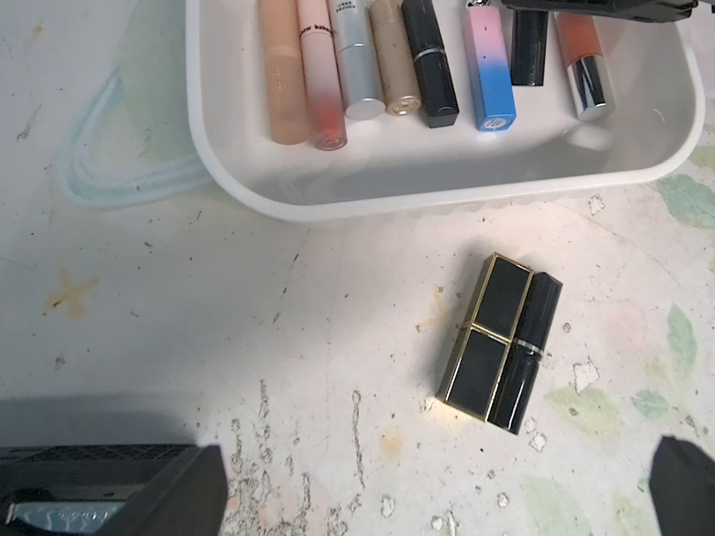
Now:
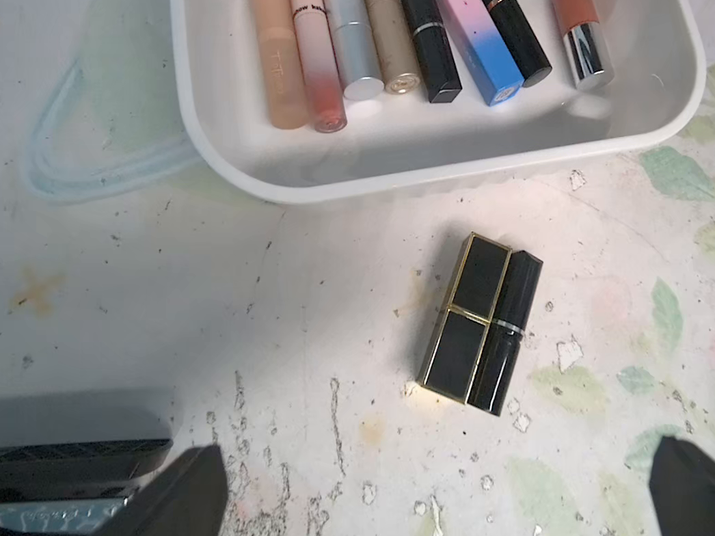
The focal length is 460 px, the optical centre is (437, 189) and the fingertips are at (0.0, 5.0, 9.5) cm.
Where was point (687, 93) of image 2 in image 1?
[687, 129]
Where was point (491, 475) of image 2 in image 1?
[507, 493]
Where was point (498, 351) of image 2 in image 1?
[518, 370]
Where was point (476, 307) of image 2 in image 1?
[498, 326]
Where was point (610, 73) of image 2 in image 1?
[612, 105]
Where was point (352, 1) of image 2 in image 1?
[358, 23]
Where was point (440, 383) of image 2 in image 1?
[461, 400]
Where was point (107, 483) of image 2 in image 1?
[134, 486]
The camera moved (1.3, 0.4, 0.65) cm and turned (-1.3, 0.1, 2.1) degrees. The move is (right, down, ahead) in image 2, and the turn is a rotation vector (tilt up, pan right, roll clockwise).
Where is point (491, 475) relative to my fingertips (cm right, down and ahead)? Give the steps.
Match in image 1: (507, 493)
Lens distortion: small
Corrected for the turn = (507, 493) rotated by (1.3, -0.1, -2.1) degrees = (516, 475)
Shift in x = 516 - 491 = 25 px
Pixels from centre = 516 - 437 = 79 px
Depth = (focal length * move right - pixels from centre * move ahead) / shift = (460 * 1.3 - 79 * 0.65) / 25 = (598 - 51.35) / 25 = 546.65 / 25 = 21.9 cm
Right of the camera ≈ 2.6 cm
Down from the camera ≈ 12.7 cm
Offset = (right, down, depth) - fingertips = (2.6, 12.7, 21.9) - (0.0, 5.0, 9.5) = (2.6, 7.7, 12.4) cm
Between the fingers? no
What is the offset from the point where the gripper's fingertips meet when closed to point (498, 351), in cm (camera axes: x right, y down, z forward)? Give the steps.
Match in image 1: (518, 370)
Lens distortion: small
Corrected for the turn = (518, 370) rotated by (1.3, -0.1, -2.1) degrees = (523, 355)
Shift in x = 523 - 498 = 25 px
Pixels from centre = 523 - 437 = 86 px
Depth = (focal length * move right - pixels from centre * move ahead) / shift = (460 * 1.3 - 86 * 0.65) / 25 = (598 - 55.9) / 25 = 542.1 / 25 = 21.7 cm
Right of the camera ≈ 2.9 cm
Down from the camera ≈ 7.1 cm
Offset = (right, down, depth) - fingertips = (2.9, 7.1, 21.7) - (0.0, 5.0, 9.5) = (2.9, 2.1, 12.2) cm
Between the fingers? no
